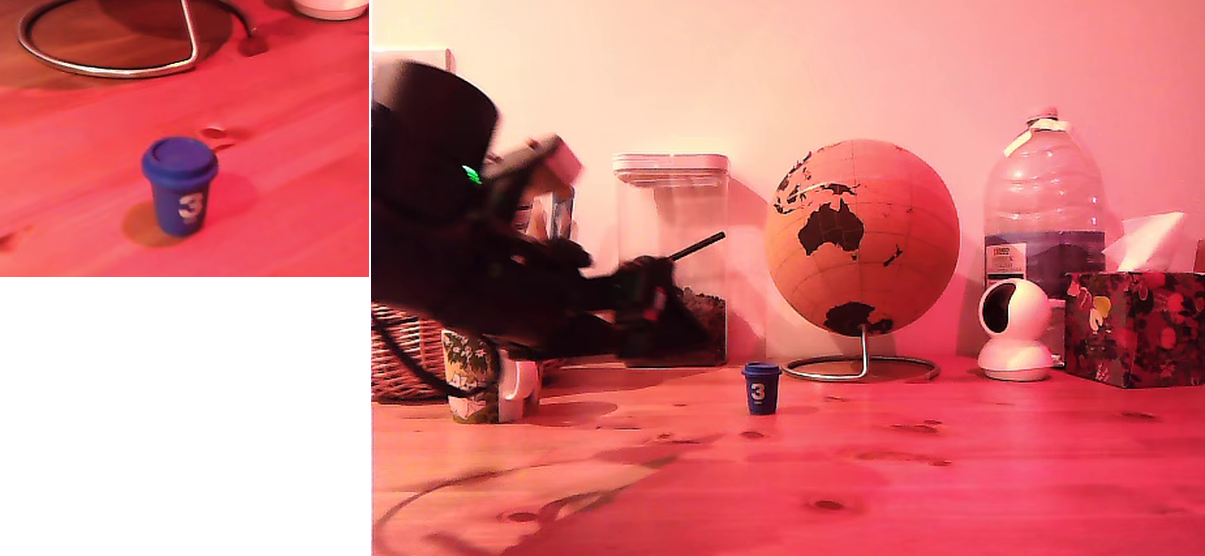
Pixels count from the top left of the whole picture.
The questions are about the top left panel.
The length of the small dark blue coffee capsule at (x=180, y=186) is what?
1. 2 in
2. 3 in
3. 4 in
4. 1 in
1
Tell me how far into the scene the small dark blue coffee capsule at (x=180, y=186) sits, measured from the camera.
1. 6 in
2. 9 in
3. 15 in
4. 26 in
2
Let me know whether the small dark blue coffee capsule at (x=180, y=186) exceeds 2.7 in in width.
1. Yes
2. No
2
